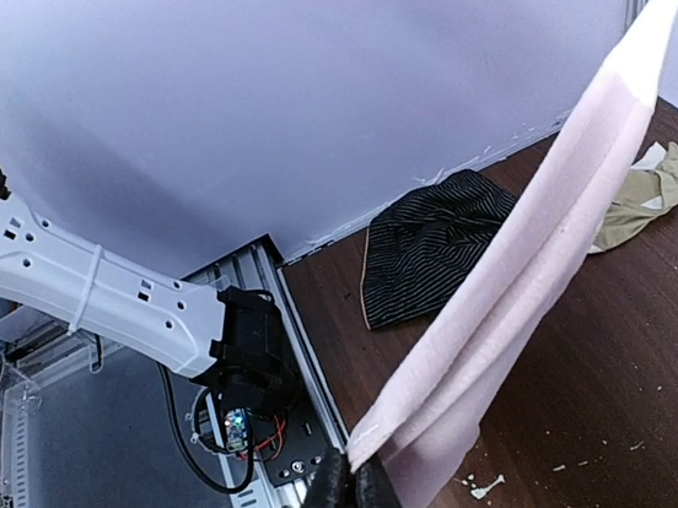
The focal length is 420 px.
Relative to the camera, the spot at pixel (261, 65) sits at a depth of 420 mm.
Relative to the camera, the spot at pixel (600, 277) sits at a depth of 401 mm.
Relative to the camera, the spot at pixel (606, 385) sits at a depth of 333 mm.
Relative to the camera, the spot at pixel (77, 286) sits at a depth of 246 mm.
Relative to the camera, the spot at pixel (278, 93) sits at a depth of 449 mm.
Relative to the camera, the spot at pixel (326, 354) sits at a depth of 444 mm.
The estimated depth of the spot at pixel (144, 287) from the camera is 288 mm.
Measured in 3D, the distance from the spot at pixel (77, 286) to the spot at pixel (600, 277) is 491 mm.
